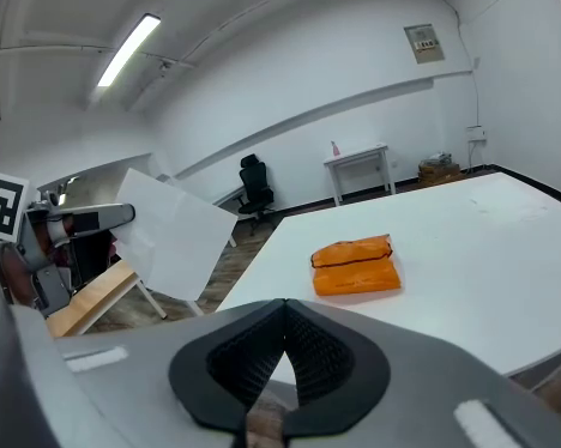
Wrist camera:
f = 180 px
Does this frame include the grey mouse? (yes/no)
No

